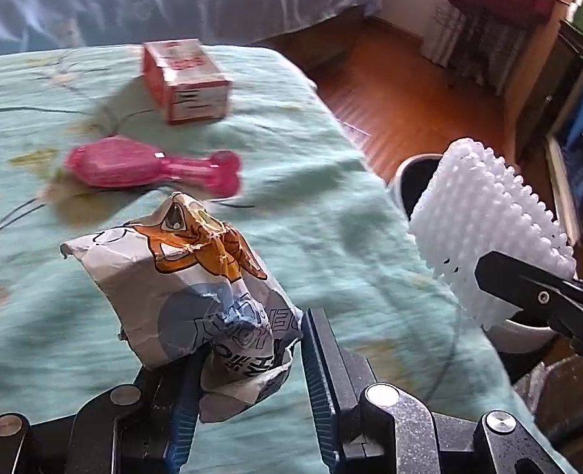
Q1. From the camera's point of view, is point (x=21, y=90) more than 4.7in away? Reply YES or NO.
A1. YES

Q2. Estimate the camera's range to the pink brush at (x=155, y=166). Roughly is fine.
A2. Looks like 9in.

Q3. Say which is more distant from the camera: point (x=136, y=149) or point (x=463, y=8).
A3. Point (x=463, y=8) is the more distant one.

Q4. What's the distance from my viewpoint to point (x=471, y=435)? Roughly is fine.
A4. 3in, roughly.

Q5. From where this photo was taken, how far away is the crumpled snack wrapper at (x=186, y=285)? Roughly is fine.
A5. Close to 3in.

